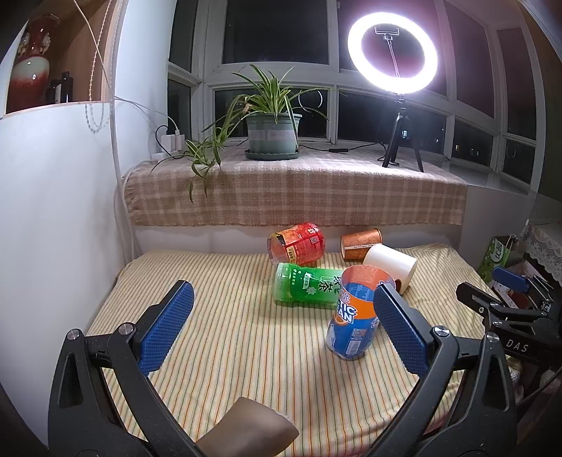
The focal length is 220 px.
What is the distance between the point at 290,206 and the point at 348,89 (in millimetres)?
917

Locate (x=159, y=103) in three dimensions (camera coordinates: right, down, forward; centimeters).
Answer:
(-39.5, -38.7, 54.0)

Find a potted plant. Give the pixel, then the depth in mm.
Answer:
[272, 134], 482 mm

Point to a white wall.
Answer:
(52, 211)

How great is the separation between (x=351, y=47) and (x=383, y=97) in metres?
0.736

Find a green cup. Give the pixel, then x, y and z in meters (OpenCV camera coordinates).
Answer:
(309,287), at (0.042, 0.097, 0.321)

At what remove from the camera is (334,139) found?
1087mm

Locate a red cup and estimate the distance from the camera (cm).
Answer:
[296, 243], 39.7 cm

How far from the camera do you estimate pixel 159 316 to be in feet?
0.228

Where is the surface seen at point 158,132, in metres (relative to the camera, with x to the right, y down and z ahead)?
(-0.377, -0.280, 0.545)

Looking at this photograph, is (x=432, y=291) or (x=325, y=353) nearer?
(x=325, y=353)

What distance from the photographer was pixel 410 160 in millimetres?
663

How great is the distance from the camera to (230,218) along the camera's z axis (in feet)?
1.542

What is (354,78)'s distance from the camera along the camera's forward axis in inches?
36.52

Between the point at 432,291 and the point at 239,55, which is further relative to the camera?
the point at 239,55

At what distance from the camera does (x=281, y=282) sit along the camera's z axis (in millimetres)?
321

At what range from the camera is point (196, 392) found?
19.1cm

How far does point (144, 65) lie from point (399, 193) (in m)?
0.772

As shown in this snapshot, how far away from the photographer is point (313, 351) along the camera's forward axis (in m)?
0.262

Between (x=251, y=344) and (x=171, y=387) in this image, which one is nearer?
(x=171, y=387)

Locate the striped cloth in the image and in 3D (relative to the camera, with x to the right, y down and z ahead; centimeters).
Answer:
(228, 345), at (-7.7, 17.3, 26.9)

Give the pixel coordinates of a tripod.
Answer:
(400, 124)

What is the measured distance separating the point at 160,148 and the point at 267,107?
0.375m
